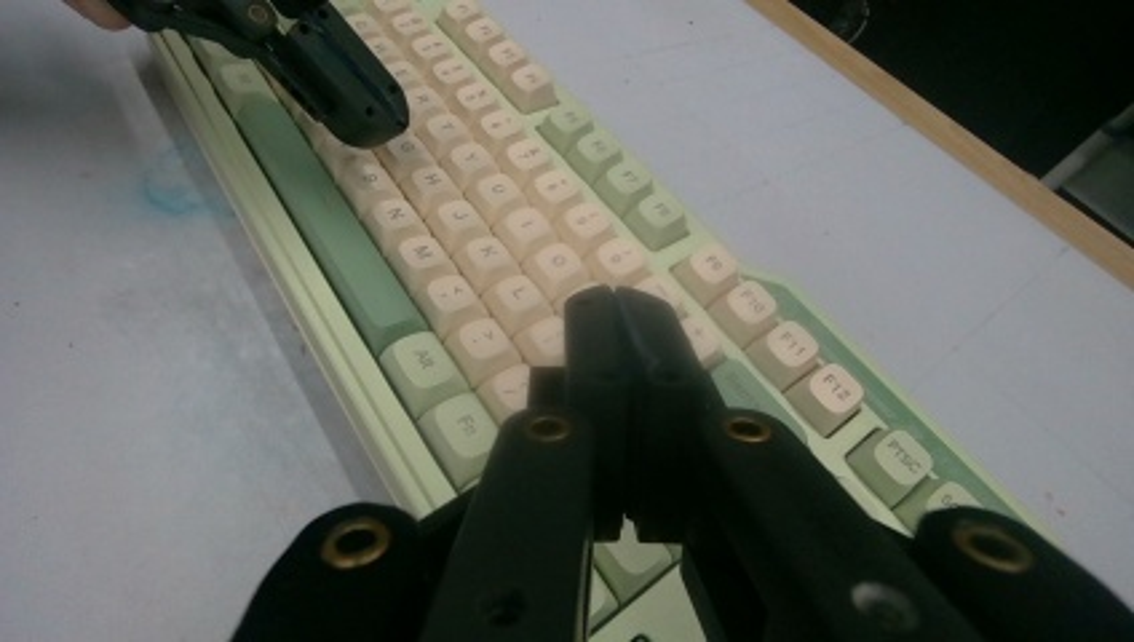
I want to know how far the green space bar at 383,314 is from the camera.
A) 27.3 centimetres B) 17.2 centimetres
B
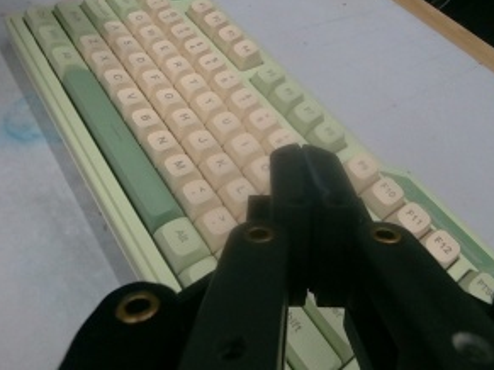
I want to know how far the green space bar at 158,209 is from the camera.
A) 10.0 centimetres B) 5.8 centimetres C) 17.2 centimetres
C
